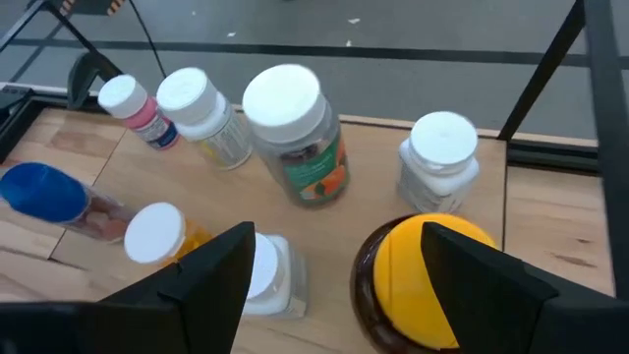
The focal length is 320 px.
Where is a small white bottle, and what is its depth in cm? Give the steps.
Pixel: (278, 286)
Edges: (274, 316), (282, 237)
Apparent size = sqrt((282 - 274)**2 + (316 - 237)**2) = 79 px
Actual size ~ 4.9 cm
Distance from the camera = focal length * actual size / apparent size = 320 * 4.9 / 79 = 19.8 cm
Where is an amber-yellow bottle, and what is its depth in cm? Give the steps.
Pixel: (164, 235)
Edges: (128, 254), (185, 218)
Apparent size = sqrt((185 - 128)**2 + (254 - 218)**2) = 67 px
Actual size ~ 4.7 cm
Distance from the camera = focal length * actual size / apparent size = 320 * 4.7 / 67 = 22.4 cm
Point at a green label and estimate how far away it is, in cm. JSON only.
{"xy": [315, 168], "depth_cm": 22.2}
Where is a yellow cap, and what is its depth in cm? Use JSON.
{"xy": [405, 293], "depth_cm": 11.1}
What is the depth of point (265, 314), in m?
0.201
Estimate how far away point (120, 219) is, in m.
0.294
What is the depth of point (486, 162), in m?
0.271
